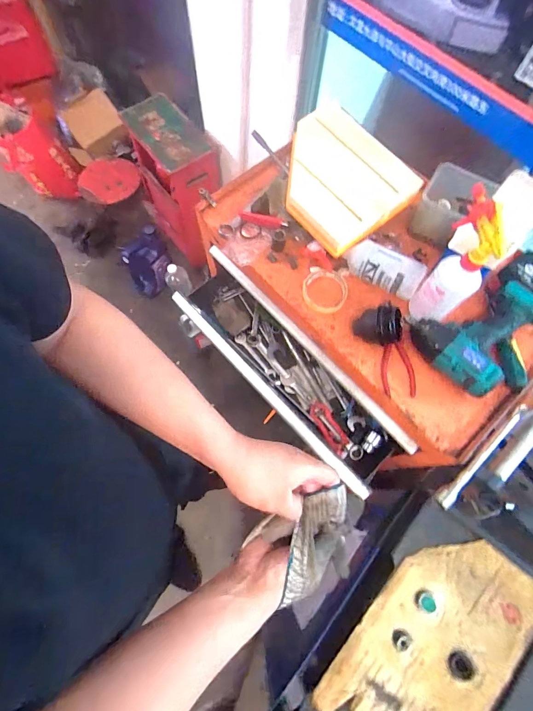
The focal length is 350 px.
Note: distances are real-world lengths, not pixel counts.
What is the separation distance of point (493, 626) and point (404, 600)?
128mm

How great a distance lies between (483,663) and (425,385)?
0.419 meters

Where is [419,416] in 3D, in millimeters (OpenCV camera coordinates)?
(266, 107, 607)

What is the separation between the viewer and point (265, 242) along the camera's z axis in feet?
2.372

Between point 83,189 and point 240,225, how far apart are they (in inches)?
53.26

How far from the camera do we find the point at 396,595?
0.586 m

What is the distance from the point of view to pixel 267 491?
1.327 feet

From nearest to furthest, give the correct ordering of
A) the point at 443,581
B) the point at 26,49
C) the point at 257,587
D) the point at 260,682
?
the point at 257,587
the point at 443,581
the point at 260,682
the point at 26,49

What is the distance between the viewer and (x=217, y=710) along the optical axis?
3.952ft

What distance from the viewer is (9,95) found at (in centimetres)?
178.1

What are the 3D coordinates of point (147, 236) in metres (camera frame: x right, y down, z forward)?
(-0.543, -0.545, 1.591)

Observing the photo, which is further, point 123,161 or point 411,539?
point 123,161

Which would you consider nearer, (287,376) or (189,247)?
(287,376)

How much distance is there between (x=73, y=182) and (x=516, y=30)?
6.774 ft

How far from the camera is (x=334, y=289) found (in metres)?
0.681

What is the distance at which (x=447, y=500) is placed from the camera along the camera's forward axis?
565mm

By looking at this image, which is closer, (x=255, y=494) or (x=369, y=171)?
(x=255, y=494)

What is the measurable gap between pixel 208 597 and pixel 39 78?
8.077ft

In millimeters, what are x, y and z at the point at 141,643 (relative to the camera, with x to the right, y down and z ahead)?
(-127, 293, 355)

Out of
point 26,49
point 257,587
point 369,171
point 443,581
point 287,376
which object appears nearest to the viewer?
point 257,587

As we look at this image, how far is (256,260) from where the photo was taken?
0.714m

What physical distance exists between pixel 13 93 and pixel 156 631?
247.7 cm

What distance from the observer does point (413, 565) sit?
0.592 meters
